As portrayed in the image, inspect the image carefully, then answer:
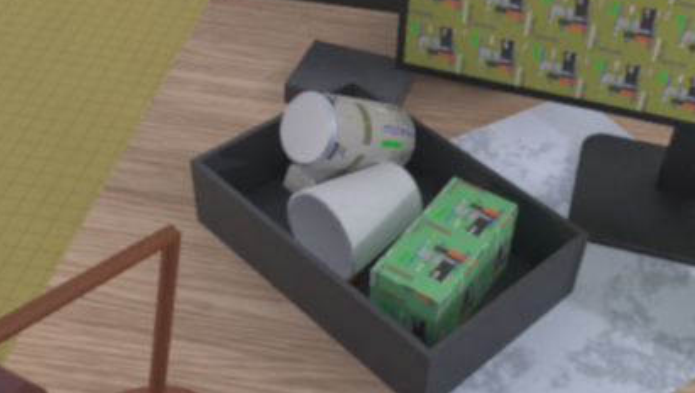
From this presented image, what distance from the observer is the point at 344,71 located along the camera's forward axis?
1.031 m

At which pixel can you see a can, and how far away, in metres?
(345,132), 0.798 metres

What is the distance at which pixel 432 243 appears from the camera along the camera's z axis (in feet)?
2.493

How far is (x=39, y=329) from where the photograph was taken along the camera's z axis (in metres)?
0.790

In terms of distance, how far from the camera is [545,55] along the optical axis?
2.797ft

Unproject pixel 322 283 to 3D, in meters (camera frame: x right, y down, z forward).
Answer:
(-0.020, 0.072, 0.756)

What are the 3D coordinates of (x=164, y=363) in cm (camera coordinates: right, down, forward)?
(-12.6, 11.6, 64.5)

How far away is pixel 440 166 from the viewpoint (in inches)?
35.00

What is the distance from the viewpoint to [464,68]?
0.890 metres

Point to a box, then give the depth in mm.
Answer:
[445,261], 745 mm

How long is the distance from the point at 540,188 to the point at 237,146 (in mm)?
310

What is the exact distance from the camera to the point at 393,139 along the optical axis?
2.788ft

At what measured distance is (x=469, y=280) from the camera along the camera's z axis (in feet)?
2.484
